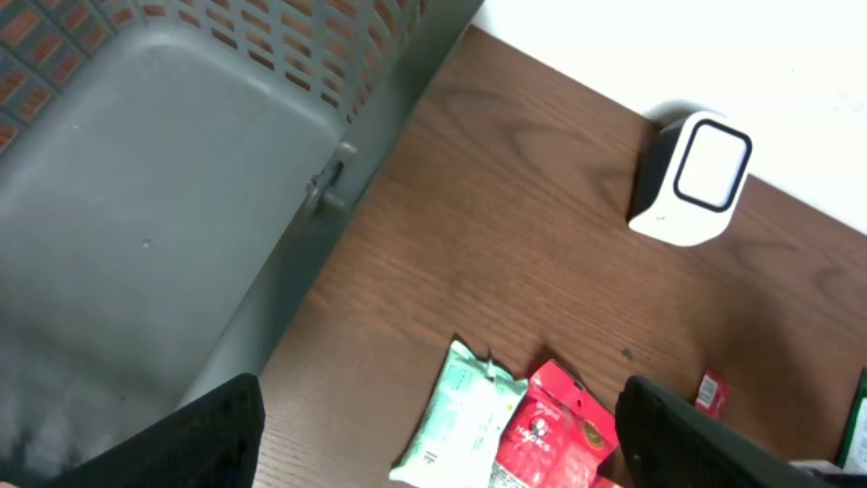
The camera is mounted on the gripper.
the package at (477, 397) L/R of the gripper ... right
forward gap from the jaw tips along the approach axis to the package at (477, 397) ... 22.5 cm
